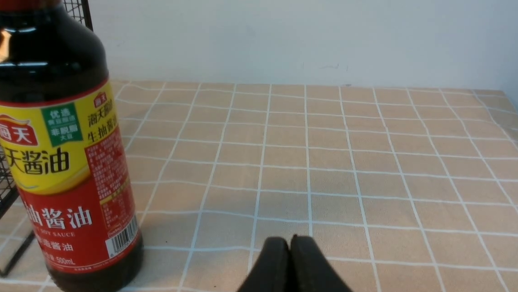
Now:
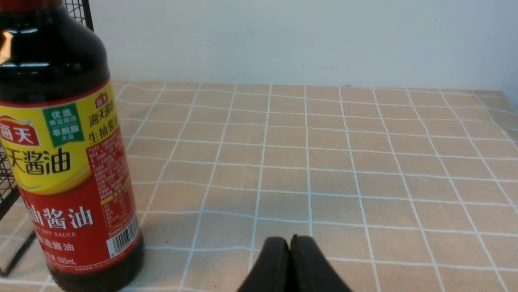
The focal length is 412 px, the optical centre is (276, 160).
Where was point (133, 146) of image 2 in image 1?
[133, 145]
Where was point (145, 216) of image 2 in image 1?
[145, 216]
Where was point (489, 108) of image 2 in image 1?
[489, 107]
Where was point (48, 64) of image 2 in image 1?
[46, 63]
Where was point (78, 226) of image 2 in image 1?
[77, 226]
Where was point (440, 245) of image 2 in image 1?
[440, 245]
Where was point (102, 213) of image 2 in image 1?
[101, 213]
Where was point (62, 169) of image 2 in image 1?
[60, 169]
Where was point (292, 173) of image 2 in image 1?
[292, 173]
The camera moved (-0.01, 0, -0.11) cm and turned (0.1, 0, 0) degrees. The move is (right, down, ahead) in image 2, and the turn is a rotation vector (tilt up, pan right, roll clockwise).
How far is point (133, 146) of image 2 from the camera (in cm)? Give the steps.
Same point in image 1: (133, 145)
Lens distortion: small
With the camera's turn undone = (133, 145) rotated by (-0.1, 0, 0) degrees = (133, 146)
Parallax in x = 133 - 133 = 0 px, too small to triangulate
Estimated depth: about 45.8 cm
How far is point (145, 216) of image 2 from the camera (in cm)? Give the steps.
Same point in image 1: (145, 216)
Lens distortion: small
With the camera's turn undone = (145, 216) rotated by (-0.1, 0, 0) degrees = (145, 217)
Parallax in y = 217 - 216 = 1 px, too small to triangulate
Estimated depth: about 36.4 cm
